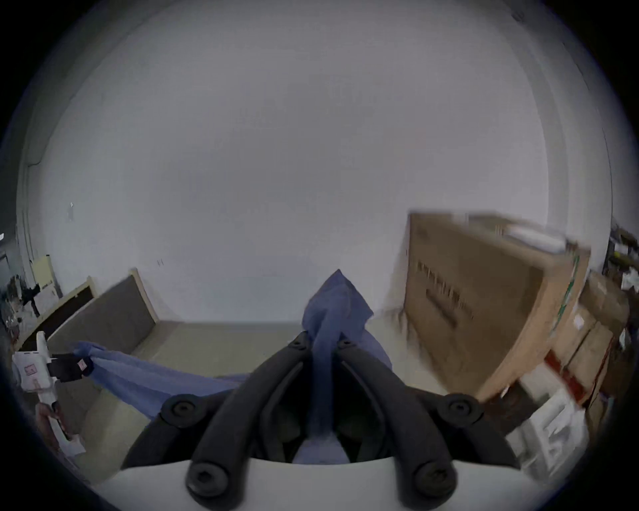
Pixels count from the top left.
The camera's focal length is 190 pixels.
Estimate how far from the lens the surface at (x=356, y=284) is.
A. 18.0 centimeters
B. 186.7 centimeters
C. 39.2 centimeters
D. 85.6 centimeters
D. 85.6 centimeters
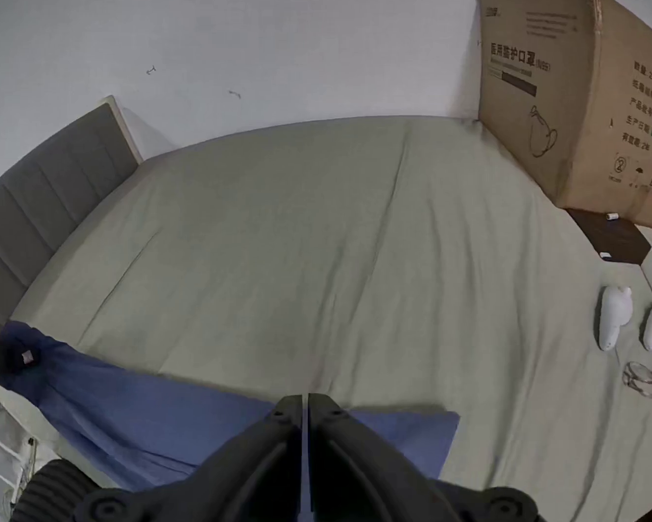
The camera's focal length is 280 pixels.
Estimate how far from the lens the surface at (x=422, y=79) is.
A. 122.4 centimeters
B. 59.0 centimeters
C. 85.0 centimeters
C. 85.0 centimeters
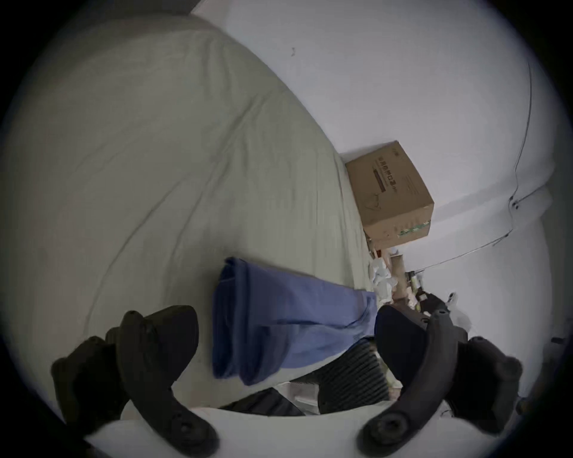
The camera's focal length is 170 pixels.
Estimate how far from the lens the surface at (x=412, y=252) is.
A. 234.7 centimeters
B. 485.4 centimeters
A. 234.7 centimeters
